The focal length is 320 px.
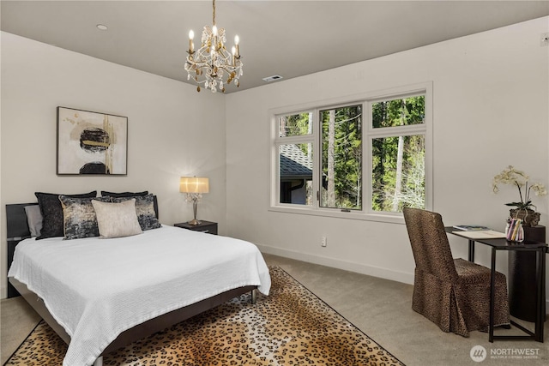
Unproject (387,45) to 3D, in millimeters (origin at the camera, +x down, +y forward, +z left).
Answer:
(-1536, 3508, -1254)

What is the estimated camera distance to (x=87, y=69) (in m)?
3.81

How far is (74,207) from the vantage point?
10.7ft

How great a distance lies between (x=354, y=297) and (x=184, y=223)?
2655mm

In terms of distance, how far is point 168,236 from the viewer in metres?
3.36

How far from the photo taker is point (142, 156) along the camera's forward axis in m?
4.36

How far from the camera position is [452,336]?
2453 mm

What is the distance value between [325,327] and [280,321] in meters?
0.38

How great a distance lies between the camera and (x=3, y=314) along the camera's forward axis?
2.82 m

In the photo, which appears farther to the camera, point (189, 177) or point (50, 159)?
point (189, 177)

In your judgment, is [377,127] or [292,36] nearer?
[292,36]

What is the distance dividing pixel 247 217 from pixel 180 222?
110 cm

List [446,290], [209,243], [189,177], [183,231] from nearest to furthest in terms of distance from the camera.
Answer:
[446,290] < [209,243] < [183,231] < [189,177]

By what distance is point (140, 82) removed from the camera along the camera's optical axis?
14.2 feet

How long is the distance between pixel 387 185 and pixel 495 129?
4.24 feet

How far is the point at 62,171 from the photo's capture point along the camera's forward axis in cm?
357

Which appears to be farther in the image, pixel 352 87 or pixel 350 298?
pixel 352 87

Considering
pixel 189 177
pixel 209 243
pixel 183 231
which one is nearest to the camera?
pixel 209 243

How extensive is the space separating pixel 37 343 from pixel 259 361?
5.44 feet

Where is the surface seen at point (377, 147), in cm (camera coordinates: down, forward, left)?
(-47, 408, -133)

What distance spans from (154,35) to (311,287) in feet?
10.4

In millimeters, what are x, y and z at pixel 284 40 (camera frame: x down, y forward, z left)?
(-1537, 3406, -107)

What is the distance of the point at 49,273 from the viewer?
2.28 meters
